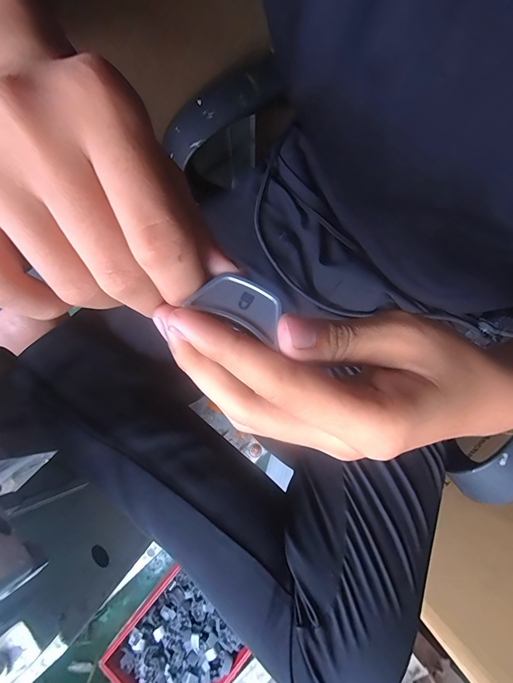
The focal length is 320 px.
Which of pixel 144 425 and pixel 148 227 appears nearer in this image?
pixel 148 227

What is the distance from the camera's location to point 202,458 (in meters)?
0.327

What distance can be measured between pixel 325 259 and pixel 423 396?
0.256 meters

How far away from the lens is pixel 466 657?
40.6 centimetres

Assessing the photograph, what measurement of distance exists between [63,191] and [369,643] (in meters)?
0.362

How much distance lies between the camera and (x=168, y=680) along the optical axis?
2.271 ft

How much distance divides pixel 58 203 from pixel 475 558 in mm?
653

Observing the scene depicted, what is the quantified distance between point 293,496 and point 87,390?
23.9cm

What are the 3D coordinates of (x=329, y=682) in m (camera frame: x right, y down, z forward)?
(0.058, 0.269, 0.254)

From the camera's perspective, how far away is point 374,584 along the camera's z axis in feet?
0.908

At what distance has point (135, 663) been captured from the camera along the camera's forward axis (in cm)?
69.6

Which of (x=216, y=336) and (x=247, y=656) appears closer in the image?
(x=216, y=336)

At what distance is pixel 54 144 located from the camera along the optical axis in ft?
0.306

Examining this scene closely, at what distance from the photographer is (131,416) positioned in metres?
0.326

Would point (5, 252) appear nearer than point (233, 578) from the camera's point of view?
Yes

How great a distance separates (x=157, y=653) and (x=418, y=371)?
92.6cm

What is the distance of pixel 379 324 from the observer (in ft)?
0.443

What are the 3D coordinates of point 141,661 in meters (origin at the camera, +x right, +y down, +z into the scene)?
(-0.250, 0.695, 0.698)

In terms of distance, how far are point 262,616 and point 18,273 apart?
0.318m

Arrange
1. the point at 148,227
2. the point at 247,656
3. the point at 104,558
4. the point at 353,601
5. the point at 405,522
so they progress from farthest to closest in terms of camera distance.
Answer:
the point at 247,656 > the point at 104,558 > the point at 405,522 > the point at 353,601 > the point at 148,227

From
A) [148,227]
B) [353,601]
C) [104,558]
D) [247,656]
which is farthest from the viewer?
[247,656]

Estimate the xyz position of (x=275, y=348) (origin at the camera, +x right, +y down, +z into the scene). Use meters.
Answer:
(0.007, 0.003, 0.118)

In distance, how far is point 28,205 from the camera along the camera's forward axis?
0.102 metres
